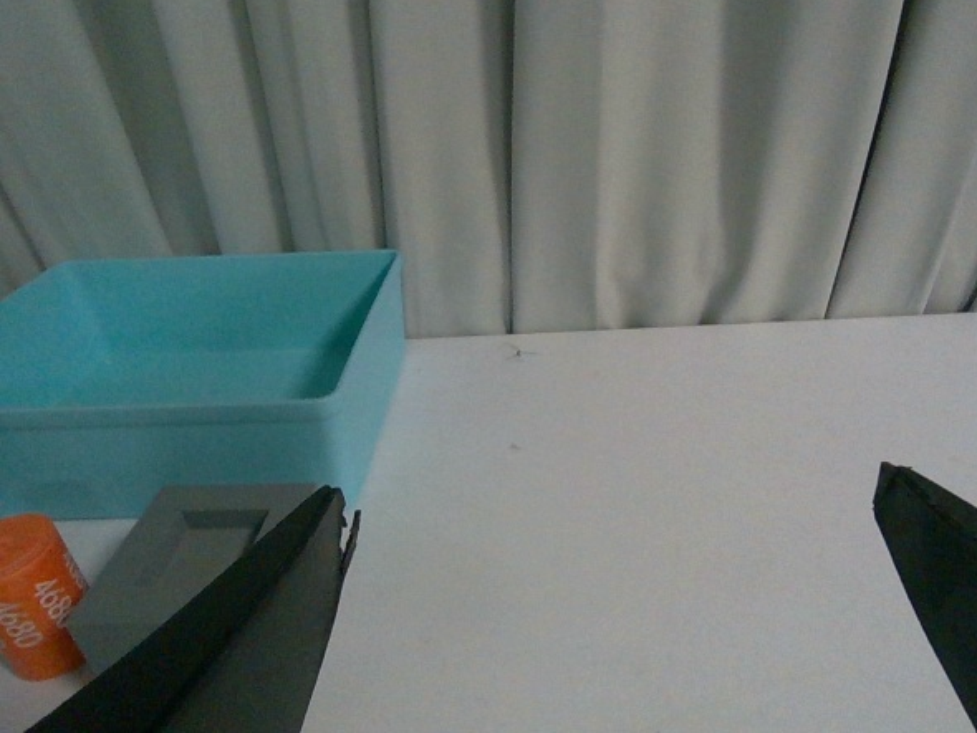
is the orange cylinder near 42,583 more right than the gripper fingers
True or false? False.
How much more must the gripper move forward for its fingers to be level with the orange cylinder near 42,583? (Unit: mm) Approximately 153 mm.
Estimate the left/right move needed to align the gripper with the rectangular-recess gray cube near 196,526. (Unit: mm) Left by 194 mm.
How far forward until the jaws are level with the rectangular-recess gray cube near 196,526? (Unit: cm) Approximately 19 cm.
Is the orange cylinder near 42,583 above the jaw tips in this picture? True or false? False.
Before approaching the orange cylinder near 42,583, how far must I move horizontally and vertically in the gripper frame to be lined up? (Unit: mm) Left by 260 mm, then down by 206 mm.
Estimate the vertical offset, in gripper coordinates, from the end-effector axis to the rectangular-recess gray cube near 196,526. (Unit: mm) Down by 199 mm.
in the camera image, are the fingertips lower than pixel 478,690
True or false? False.
